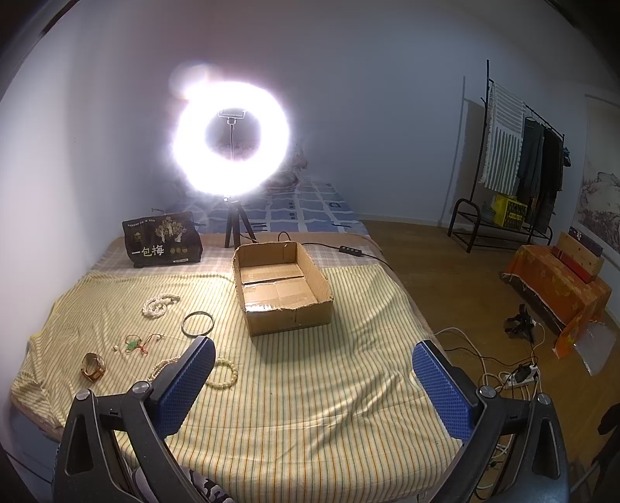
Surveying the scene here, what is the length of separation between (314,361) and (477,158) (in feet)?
8.12

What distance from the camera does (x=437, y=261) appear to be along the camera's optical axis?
148.6 cm

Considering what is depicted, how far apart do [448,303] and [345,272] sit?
800 millimetres

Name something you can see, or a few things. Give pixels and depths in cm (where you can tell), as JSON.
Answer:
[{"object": "tripod", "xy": [231, 139], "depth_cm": 49.7}, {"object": "coiled pearl necklace", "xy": [160, 304]}, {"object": "orange-covered bench", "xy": [558, 283]}, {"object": "clothes rack", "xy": [515, 163]}, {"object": "open cardboard box", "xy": [283, 286], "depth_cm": 55.3}, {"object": "dark bangle", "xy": [198, 323]}]

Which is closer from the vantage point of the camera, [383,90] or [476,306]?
[476,306]

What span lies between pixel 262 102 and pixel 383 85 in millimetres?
1585

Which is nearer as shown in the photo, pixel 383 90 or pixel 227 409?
pixel 227 409

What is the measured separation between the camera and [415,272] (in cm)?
134.0

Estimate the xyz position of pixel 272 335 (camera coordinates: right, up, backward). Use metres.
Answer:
(-0.075, -0.126, -0.429)

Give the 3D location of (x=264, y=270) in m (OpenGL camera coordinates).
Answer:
(-0.122, -0.005, -0.604)

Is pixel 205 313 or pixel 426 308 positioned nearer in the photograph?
pixel 205 313

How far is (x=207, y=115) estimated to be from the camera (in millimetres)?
455

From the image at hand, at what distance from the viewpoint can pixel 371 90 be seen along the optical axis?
1.44 m

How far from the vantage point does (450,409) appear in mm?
66

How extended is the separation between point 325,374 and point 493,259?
6.484 feet

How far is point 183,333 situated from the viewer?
40.3cm

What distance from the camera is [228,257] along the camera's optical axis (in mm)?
665

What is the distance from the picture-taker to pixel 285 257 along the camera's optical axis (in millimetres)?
639
